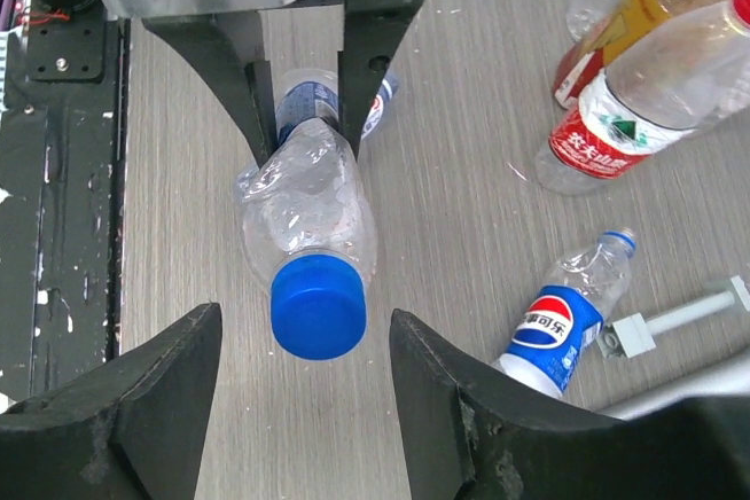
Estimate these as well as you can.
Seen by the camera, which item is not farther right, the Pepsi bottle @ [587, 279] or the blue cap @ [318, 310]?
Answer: The blue cap.
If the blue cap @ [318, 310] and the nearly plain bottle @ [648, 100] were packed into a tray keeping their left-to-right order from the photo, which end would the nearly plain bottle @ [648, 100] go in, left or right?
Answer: Right.
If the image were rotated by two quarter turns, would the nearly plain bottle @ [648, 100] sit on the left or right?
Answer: Left.
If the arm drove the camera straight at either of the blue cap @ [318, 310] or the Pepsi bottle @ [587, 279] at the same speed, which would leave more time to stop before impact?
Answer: The Pepsi bottle.
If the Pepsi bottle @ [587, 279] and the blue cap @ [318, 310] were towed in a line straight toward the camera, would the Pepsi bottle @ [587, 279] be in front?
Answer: No.
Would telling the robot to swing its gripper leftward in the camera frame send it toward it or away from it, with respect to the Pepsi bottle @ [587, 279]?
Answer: Away from it.
